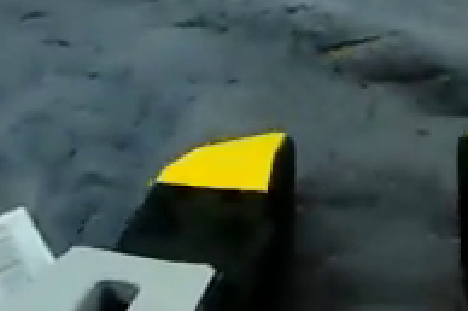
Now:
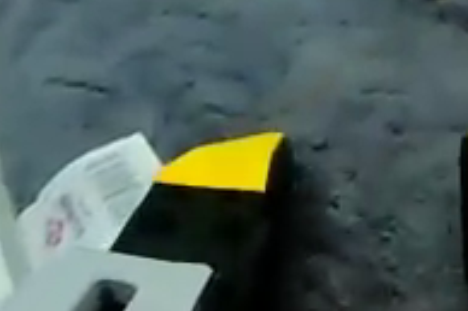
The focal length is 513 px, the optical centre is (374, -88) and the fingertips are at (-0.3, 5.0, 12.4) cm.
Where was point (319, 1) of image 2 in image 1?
[210, 55]
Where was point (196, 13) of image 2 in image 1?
[87, 73]
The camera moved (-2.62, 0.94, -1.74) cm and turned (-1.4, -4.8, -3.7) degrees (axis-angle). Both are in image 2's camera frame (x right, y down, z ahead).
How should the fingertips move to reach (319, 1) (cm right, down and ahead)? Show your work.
In image 1: (210, 55)
Lens distortion: too large to triangulate
Depth by eye: about 19.2 cm
Right of the camera = (x - centre x) * depth / focal length = (319 - 374) * 19.2 / 513 = -2.1 cm
Down from the camera = (y - centre y) * depth / focal length = (1 - (-88)) * 19.2 / 513 = 3.3 cm
Offset = (right, down, depth) - fingertips = (-2.1, 3.3, 19.2) - (-0.3, 5.0, 12.4) = (-1.8, -1.7, 6.8) cm
Between the fingers? no
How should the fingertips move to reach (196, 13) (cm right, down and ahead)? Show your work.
In image 1: (87, 73)
Lens distortion: too large to triangulate
Depth by eye: about 18.3 cm
Right of the camera: about -6.7 cm
Down from the camera: about 3.8 cm
Offset = (right, down, depth) - fingertips = (-6.7, 3.8, 18.3) - (-0.3, 5.0, 12.4) = (-6.4, -1.2, 5.9) cm
Between the fingers? no
